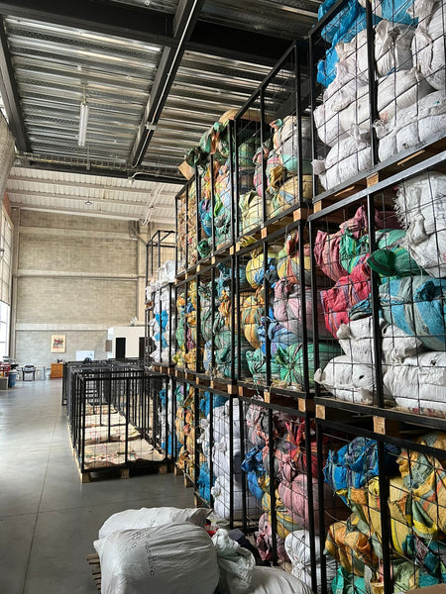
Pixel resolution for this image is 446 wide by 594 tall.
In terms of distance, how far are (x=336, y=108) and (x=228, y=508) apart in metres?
3.66

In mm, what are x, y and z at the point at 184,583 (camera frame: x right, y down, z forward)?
(-227, 1704, 2643)

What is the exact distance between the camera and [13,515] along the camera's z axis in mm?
4941

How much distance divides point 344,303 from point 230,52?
12.2 feet

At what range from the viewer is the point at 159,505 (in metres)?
5.17

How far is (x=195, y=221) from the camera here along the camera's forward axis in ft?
19.0

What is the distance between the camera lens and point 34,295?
79.6 ft

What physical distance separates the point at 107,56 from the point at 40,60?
0.86 metres

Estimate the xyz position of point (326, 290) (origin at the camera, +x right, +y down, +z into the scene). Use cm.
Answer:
(71, -4, 307)

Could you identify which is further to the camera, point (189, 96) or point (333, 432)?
point (189, 96)

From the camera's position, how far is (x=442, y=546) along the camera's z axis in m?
2.10

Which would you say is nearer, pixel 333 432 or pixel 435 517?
pixel 435 517

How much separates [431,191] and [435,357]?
797 millimetres

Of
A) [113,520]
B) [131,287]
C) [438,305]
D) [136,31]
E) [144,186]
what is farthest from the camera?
[131,287]

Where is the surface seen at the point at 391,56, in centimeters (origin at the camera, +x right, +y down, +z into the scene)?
(93, -133, 246)

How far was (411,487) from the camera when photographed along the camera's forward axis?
88.9 inches

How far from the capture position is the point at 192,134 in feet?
23.5

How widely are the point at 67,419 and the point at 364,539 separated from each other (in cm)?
993

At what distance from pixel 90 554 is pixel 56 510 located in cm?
151

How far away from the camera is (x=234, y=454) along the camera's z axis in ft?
14.1

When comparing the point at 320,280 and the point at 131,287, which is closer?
the point at 320,280

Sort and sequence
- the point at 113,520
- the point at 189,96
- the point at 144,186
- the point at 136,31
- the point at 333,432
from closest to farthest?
the point at 333,432 → the point at 113,520 → the point at 136,31 → the point at 189,96 → the point at 144,186

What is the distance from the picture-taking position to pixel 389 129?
238 cm
